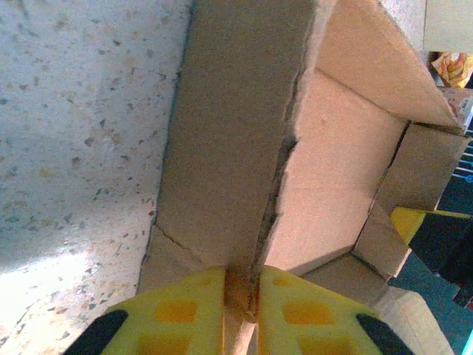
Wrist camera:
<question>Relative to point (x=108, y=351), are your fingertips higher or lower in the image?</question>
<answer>Higher</answer>
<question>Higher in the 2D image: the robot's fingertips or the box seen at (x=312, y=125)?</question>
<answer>The box seen at (x=312, y=125)</answer>
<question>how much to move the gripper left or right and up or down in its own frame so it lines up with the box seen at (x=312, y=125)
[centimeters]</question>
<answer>Right: 4.3 centimeters; up: 2.1 centimeters</answer>
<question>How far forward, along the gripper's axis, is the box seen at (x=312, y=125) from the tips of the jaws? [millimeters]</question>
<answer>104 millimeters</answer>
